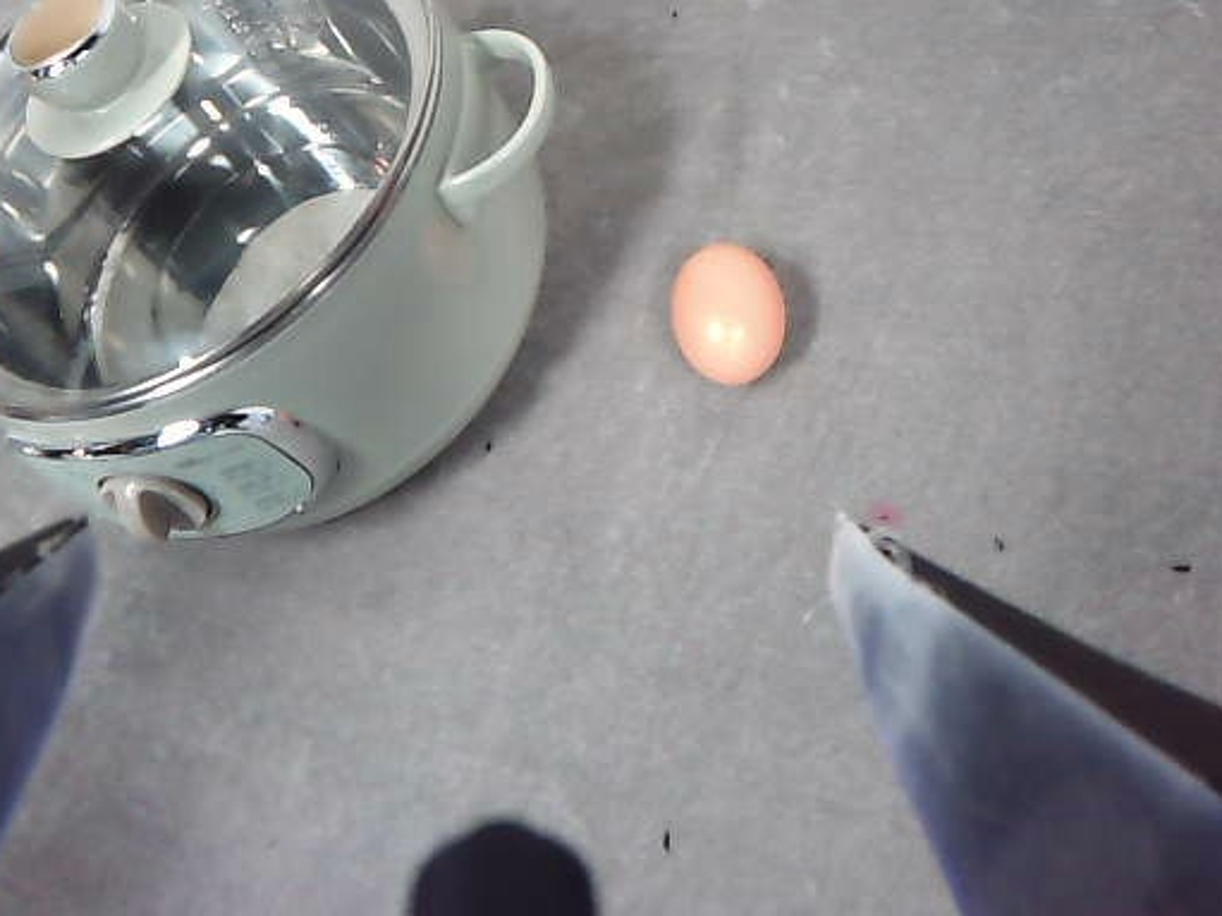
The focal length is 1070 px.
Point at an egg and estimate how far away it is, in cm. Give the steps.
Location: (732, 314)
Edges: (729, 242), (729, 386)
Size in pixels = 386 - 242 = 144 px
Real size ~ 5.6 cm
Depth = focal length * real size / size in pixels = 1070 * 5.6 / 144 = 41.6 cm
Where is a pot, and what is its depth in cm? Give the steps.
Location: (355, 369)
Edges: (7, 34), (478, 411)
Size in pixels = sqrt((478 - 7)**2 + (411 - 34)**2) = 603 px
Real size ~ 21.7 cm
Depth = focal length * real size / size in pixels = 1070 * 21.7 / 603 = 38.5 cm
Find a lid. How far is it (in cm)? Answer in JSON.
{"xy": [173, 154], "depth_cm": 50.0}
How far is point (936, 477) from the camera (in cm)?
38.0
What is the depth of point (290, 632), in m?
0.444
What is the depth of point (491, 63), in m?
0.408
